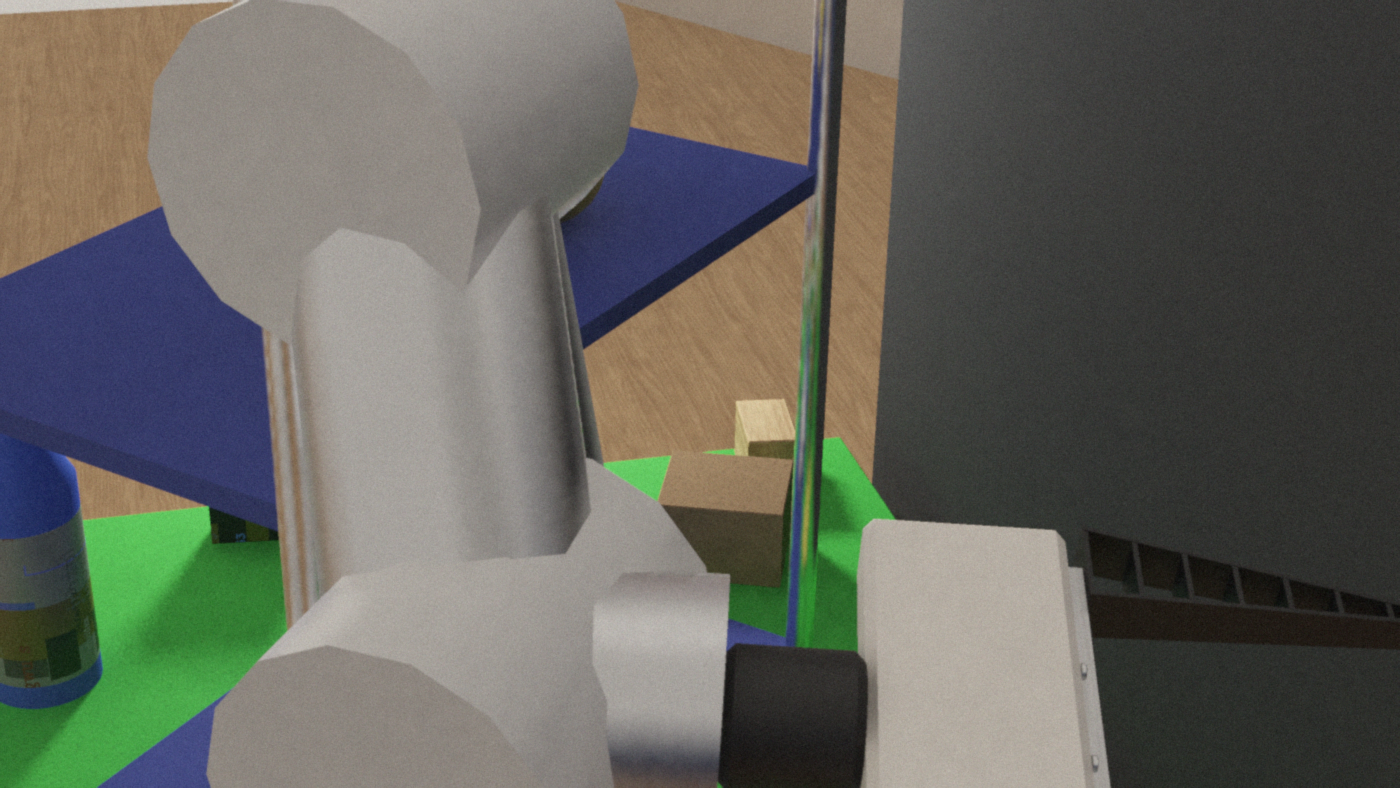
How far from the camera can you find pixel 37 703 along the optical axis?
1.20m

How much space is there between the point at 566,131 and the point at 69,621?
0.70 m

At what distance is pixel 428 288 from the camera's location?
575mm

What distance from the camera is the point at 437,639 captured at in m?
0.53

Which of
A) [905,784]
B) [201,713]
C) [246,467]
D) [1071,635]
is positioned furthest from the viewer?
[201,713]

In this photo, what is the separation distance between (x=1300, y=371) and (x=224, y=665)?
664mm

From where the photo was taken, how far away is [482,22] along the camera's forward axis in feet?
1.92

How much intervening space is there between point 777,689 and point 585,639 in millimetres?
57

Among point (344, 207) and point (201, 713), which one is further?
point (201, 713)

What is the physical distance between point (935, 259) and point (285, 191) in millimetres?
846

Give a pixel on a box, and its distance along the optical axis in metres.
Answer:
[732, 512], 1.315 metres

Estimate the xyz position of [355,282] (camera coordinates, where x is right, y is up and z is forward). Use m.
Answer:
(-0.097, 0.031, 0.578)

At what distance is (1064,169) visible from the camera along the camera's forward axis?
116.8 centimetres

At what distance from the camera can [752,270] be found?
397.3cm

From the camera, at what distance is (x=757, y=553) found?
1.33 m

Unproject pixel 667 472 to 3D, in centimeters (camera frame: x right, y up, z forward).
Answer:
(-2.1, -5.2, 135.8)

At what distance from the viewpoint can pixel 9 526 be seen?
1.15 meters

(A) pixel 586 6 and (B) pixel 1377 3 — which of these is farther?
(B) pixel 1377 3
